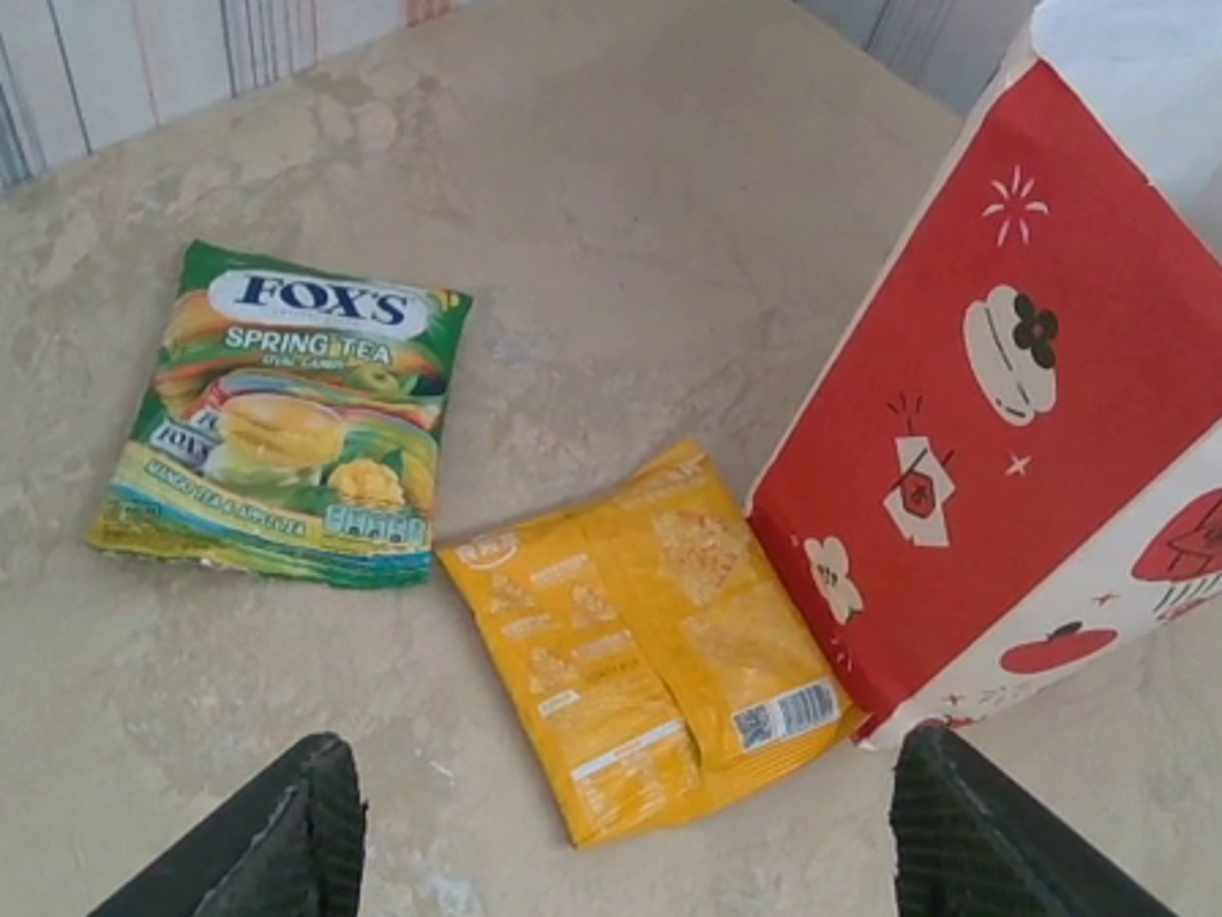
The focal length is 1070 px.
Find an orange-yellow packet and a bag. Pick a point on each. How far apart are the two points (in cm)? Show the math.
Orange-yellow packet: at (661, 667), depth ≈ 42.4 cm
Bag: at (1176, 323), depth ≈ 25.8 cm
Difference across the image ≈ 17.1 cm
Depth difference = 42.4 - 25.8 = 16.6 cm
Straight-line distance = √(difference across the image² + depth difference²) = √(17.1² + 16.6²) = 23.8 cm
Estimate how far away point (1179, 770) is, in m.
0.461
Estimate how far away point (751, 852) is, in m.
0.405
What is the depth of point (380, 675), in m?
0.418
